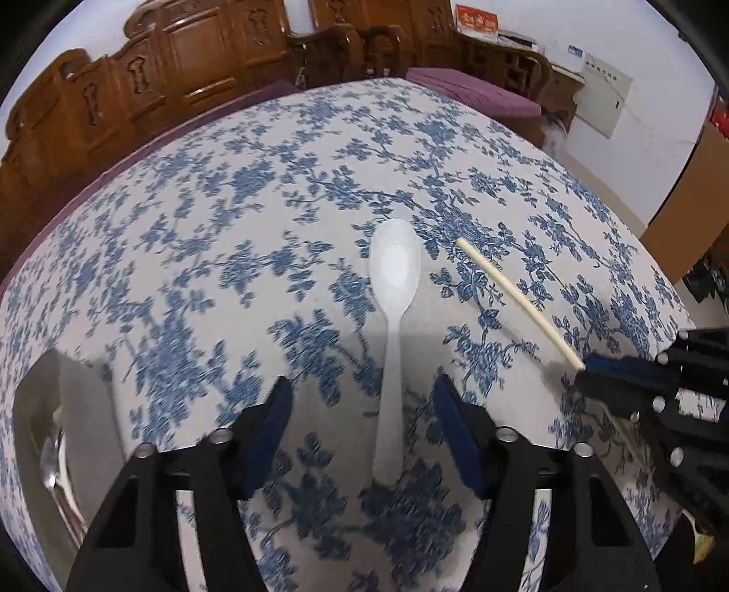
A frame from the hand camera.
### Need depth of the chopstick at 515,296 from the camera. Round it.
0.12 m.

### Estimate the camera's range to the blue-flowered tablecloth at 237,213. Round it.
0.22 m.

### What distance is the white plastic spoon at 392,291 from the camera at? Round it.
0.17 m.

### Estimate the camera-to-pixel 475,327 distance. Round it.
0.16 m.

